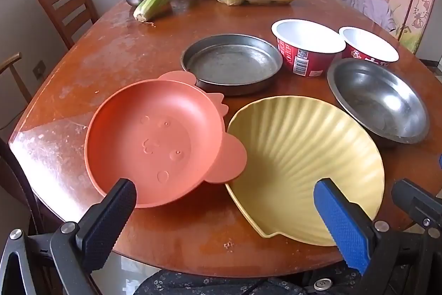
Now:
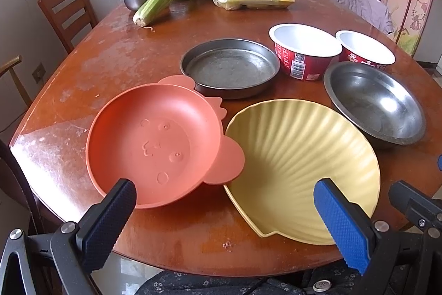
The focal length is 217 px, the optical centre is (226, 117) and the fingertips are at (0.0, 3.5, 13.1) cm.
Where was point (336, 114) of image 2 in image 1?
[340, 111]
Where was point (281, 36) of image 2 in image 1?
[284, 32]
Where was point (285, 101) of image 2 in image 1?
[288, 98]
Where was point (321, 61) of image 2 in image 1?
[324, 57]
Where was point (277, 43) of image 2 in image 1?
[280, 39]
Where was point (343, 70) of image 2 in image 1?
[346, 67]
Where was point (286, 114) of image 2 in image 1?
[289, 111]
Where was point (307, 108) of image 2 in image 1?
[310, 105]
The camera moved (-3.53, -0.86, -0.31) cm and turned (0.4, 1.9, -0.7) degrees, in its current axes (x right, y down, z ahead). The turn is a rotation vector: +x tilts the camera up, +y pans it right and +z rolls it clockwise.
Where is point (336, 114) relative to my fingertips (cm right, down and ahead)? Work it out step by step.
Same point in image 1: (340, 111)
Lens distortion: too large to triangulate
Depth ≈ 20.0 cm
Right of the camera ≈ 11.1 cm
Down from the camera ≈ -0.3 cm
Offset = (right, down, depth) - fingertips = (11.1, -0.3, 20.0) - (0.0, 3.5, 13.1) = (11.1, -3.8, 6.9) cm
Is that point where the fingertips would close? no
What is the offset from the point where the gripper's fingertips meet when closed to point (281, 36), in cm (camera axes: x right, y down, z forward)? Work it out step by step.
Same point in image 1: (284, 32)
Lens distortion: too large to triangulate
Depth ≈ 31.5 cm
Right of the camera ≈ 8.6 cm
Down from the camera ≈ -12.7 cm
Offset = (right, down, depth) - fingertips = (8.6, -12.7, 31.5) - (0.0, 3.5, 13.1) = (8.6, -16.2, 18.4) cm
Is that point where the fingertips would close? no
